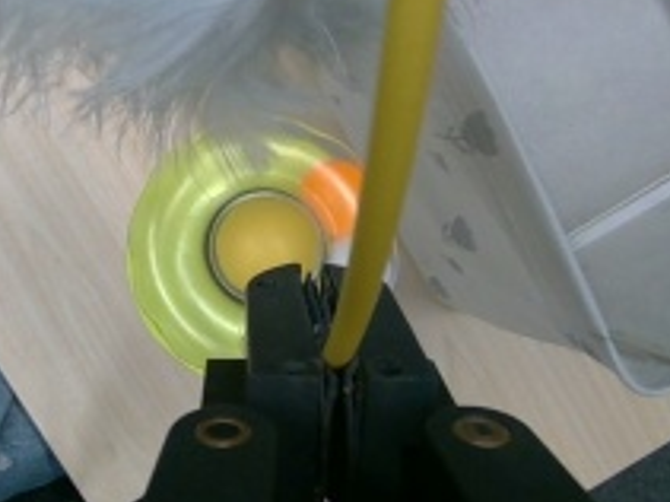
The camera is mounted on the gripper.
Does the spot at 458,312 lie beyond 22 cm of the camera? yes
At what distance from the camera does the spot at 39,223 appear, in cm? about 41.6 cm
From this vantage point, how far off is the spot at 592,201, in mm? about 473 mm
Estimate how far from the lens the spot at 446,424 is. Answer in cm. about 7.6 cm
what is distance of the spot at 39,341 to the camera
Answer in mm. about 419 mm
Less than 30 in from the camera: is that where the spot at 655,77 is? yes
